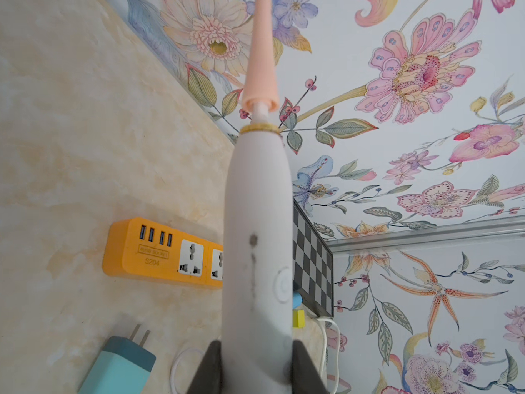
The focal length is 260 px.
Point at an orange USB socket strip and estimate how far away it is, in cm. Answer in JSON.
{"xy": [149, 251], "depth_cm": 24.1}
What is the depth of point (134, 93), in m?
0.289
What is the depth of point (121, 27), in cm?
28.8
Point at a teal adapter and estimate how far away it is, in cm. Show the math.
Pixel: (119, 374)
Edges: (98, 355), (146, 380)
Apparent size = sqrt((146 - 98)^2 + (380 - 355)^2) = 54 px
Physical size: about 4.3 cm
Depth = focal length * physical size / apparent size = 260 * 4.3 / 54 = 20.7 cm
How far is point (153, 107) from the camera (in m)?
0.309
